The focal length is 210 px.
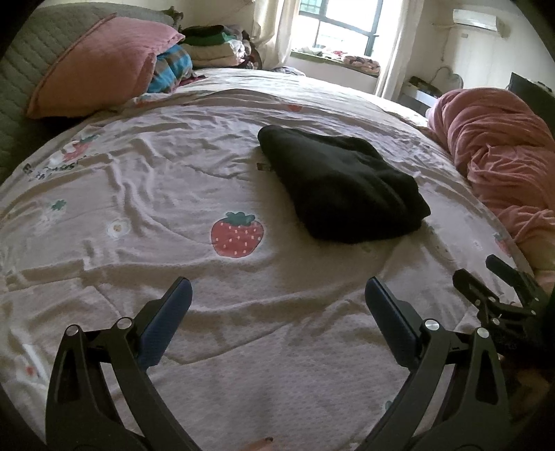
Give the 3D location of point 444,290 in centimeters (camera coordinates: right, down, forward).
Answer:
(21.0, 8.6, 19.6)

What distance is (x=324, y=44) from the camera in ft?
7.998

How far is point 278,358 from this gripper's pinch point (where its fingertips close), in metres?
0.067

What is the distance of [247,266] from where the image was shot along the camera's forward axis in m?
0.193

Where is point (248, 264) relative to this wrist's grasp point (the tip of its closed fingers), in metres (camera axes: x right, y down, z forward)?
(-0.026, 0.005, 0.066)

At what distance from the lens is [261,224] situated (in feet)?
0.790

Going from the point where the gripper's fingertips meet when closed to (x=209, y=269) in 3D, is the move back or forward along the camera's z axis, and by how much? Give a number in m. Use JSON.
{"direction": "forward", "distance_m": 0.053}

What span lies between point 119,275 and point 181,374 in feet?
0.357

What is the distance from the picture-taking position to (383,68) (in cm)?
206.1

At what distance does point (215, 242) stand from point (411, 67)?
348.4 centimetres

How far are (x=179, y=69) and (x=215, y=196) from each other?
70.9 centimetres

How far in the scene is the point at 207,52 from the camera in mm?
1241

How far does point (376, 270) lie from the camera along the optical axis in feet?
0.697

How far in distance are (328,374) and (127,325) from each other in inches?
5.51

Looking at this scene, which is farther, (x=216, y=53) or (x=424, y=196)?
(x=216, y=53)

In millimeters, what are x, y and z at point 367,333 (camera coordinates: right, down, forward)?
(79, 97, 155)

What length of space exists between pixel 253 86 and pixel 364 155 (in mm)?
761

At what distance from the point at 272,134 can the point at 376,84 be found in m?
3.013

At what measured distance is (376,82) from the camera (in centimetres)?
230.0

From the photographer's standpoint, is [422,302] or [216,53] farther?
[216,53]

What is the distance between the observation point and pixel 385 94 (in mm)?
2243

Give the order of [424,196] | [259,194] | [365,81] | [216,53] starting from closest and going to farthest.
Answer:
[259,194] < [424,196] < [216,53] < [365,81]

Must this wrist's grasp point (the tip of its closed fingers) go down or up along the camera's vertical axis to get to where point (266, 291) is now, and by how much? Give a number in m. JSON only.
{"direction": "down", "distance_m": 0.025}

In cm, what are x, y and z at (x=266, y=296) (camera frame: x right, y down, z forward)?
(-0.9, 6.4, 17.3)

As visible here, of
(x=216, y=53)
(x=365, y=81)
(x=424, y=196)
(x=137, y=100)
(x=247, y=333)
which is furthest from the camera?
(x=365, y=81)

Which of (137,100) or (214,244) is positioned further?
(137,100)

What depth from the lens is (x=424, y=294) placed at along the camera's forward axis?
0.190 metres
